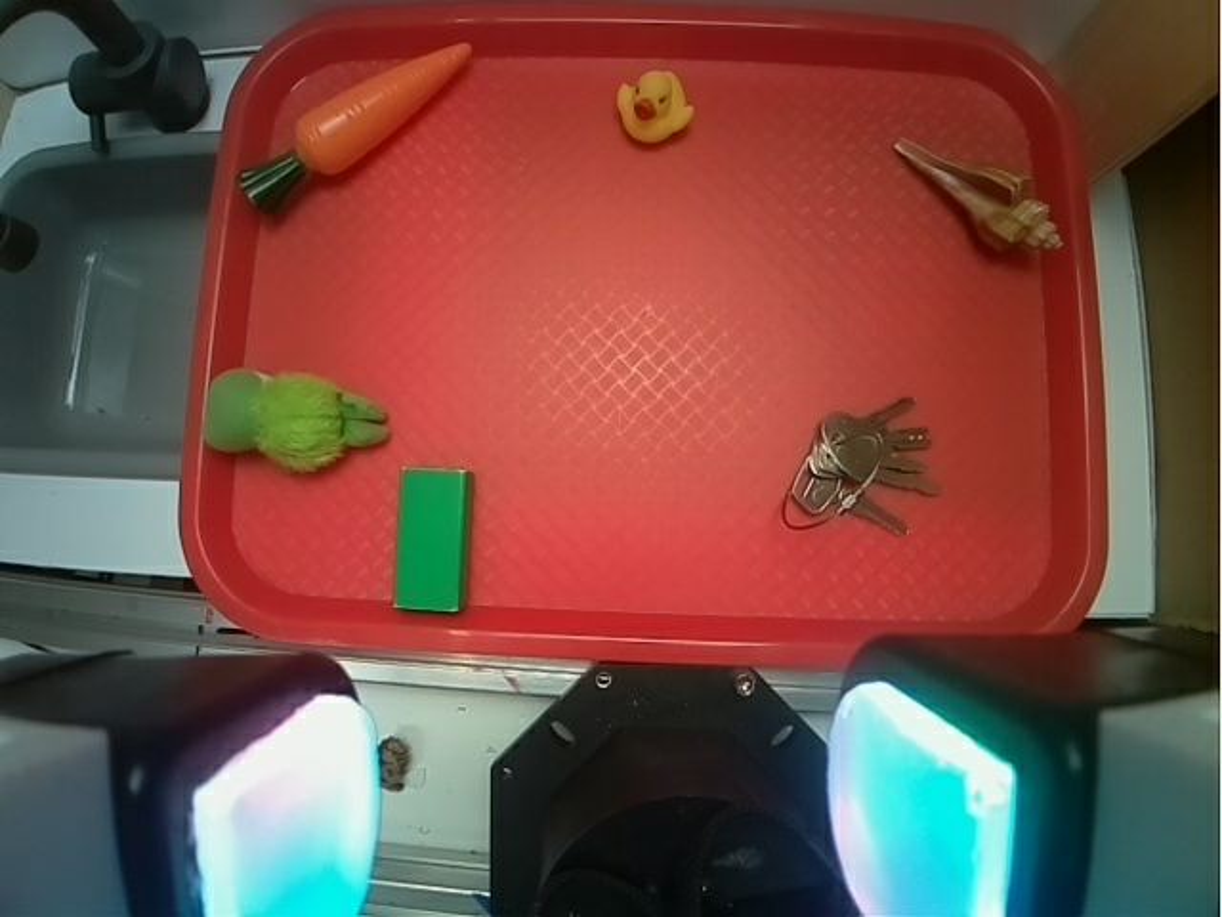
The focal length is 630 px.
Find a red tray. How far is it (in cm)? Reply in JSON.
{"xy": [632, 600], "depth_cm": 28.5}
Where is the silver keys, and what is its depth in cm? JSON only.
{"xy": [863, 469], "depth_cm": 28.4}
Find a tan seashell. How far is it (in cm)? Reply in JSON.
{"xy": [980, 197], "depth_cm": 28.8}
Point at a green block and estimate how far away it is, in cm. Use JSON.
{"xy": [432, 539], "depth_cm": 27.6}
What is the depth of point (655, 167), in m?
0.30
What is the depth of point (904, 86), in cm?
30.5
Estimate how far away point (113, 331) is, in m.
0.32
